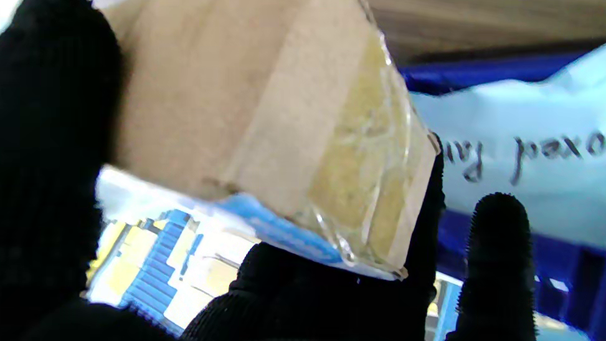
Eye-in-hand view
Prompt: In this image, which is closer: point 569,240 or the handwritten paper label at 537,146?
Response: point 569,240

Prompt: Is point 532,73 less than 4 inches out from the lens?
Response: no

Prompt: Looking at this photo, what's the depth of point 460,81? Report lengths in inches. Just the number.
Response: 8.6

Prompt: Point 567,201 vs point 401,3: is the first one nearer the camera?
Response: yes

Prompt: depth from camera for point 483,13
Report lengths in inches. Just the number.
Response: 7.3

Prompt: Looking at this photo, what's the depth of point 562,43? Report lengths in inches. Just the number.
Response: 7.2

